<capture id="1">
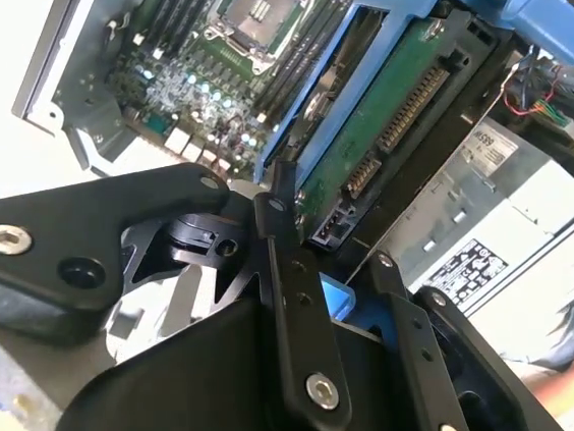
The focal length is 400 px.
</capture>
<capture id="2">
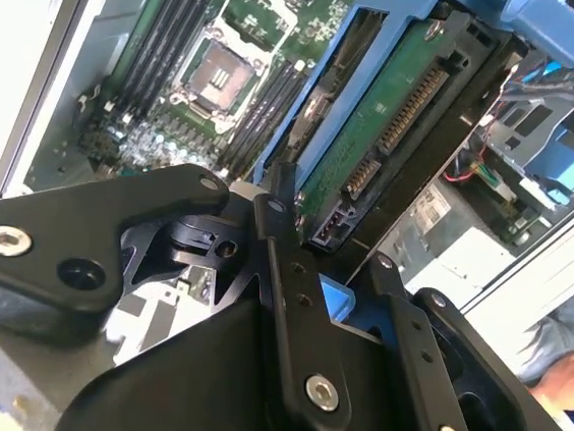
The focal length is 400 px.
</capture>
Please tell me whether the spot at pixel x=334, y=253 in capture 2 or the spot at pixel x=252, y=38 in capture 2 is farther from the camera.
spot at pixel x=252, y=38 in capture 2
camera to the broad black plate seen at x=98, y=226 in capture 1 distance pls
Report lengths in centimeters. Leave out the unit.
7.9
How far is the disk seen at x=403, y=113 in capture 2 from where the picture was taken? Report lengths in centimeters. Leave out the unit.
11.2
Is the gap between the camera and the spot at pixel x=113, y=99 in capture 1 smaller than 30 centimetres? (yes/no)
No
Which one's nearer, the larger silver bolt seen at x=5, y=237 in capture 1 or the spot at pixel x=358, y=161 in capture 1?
larger silver bolt seen at x=5, y=237 in capture 1
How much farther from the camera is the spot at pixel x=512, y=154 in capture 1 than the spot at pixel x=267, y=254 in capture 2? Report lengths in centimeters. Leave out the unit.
25.1
